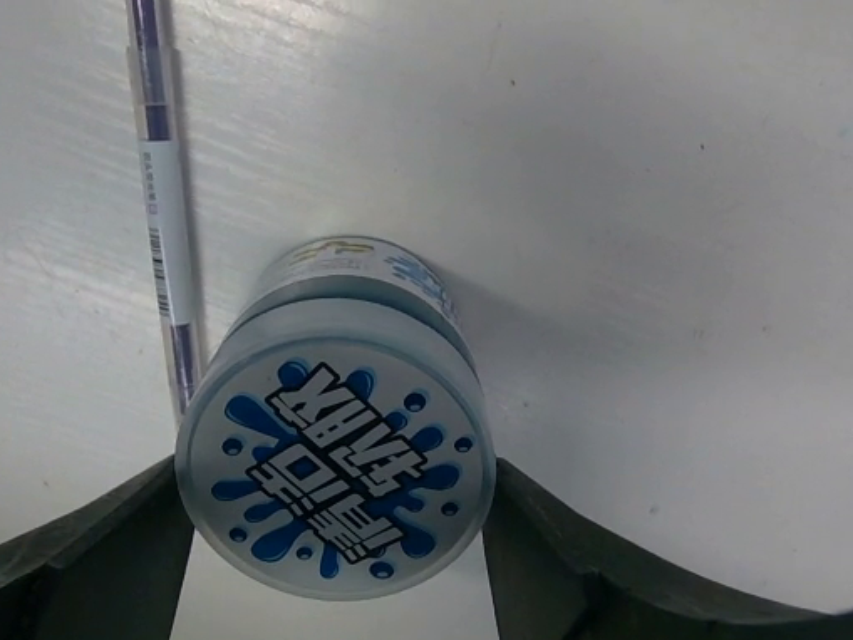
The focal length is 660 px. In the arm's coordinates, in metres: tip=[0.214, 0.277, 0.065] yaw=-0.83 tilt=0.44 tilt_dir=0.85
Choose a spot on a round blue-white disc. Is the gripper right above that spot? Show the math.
Round blue-white disc: at (334, 466)
Where the gripper would land: (335, 473)
Gap right in the image ~ 0.002 m
Gap up in the image ~ 0.014 m
Image right, in the arm's axes = (cos(yaw), sin(yaw)) = (cos(-0.83), sin(-0.83)) = (0.675, -0.738)
Image up, in the arm's axes = (-sin(yaw), cos(yaw)) = (0.738, 0.675)
Move = gap right * image right + gap up * image up = 0.002 * (0.675, -0.738) + 0.014 * (0.738, 0.675) = (0.012, 0.008) m
Goal = tip + move = (0.214, 0.277) + (0.012, 0.008) = (0.226, 0.285) m
Length of the move = sqrt(0.012**2 + 0.008**2) = 0.014 m
Lined up (within 0.02 m)? 0.014 < 0.02, so yes
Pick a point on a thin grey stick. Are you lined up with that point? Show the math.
Thin grey stick: at (161, 243)
Where the gripper would land: (335, 473)
Gap right in the image ~ -0.051 m
Gap up in the image ~ 0.042 m
Image right, in the arm's axes = (cos(yaw), sin(yaw)) = (cos(-0.83), sin(-0.83)) = (0.675, -0.738)
Image up, in the arm's axes = (-sin(yaw), cos(yaw)) = (0.738, 0.675)
Move = gap right * image right + gap up * image up = -0.051 * (0.675, -0.738) + 0.042 * (0.738, 0.675) = (-0.003, 0.066) m
Goal = tip + move = (0.214, 0.277) + (-0.003, 0.066) = (0.211, 0.343) m
Length of the move = sqrt((-0.003)**2 + 0.066**2) = 0.066 m
Lined up (within 0.02 m)? 0.066 >= 0.02, so no
